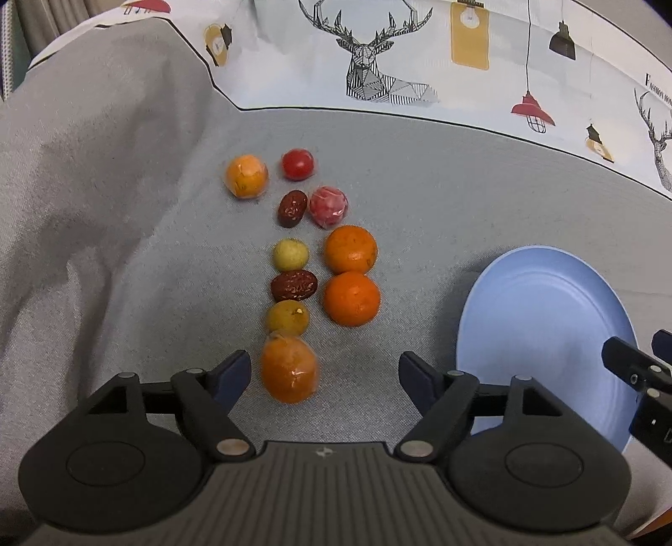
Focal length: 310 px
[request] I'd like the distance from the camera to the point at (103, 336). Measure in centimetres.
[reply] 19.7 centimetres from the camera.
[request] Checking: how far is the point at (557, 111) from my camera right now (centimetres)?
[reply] It's 32.9 centimetres away.
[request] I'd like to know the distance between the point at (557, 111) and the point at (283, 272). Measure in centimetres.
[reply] They're about 47.6 centimetres apart.
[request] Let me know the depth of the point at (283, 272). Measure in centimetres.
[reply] Depth: 22.9 centimetres.
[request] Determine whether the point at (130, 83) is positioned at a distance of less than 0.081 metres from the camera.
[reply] No
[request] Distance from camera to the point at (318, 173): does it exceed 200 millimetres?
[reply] Yes
